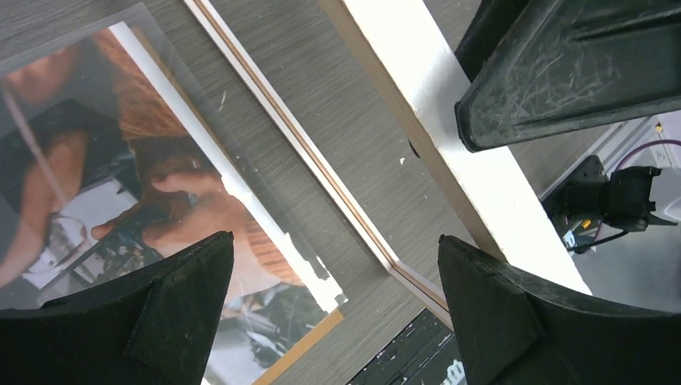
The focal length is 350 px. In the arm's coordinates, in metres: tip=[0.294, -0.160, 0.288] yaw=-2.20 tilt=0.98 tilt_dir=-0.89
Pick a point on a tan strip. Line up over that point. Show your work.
Tan strip: at (329, 322)
Where the gripper would land: (253, 221)
Gap right in the picture ≈ 0.095 m
Gap up in the picture ≈ -0.127 m
Picture right, in the arm's axes = (cos(yaw), sin(yaw)) = (cos(-2.20), sin(-2.20)) = (-0.589, -0.808)
Picture up, in the arm's axes = (-sin(yaw), cos(yaw)) = (0.808, -0.589)
Move = gap right · picture right + gap up · picture up = 0.095 · (-0.589, -0.808) + (-0.127) · (0.808, -0.589) = (-0.159, -0.002) m
Target = tip + move = (0.294, -0.160) + (-0.159, -0.002) = (0.135, -0.162) m
Distance to move = √((-0.159)² + (-0.002)²) = 0.159 m
Lined up before the move (within 0.02 m)? 0.159 ≥ 0.02, so no
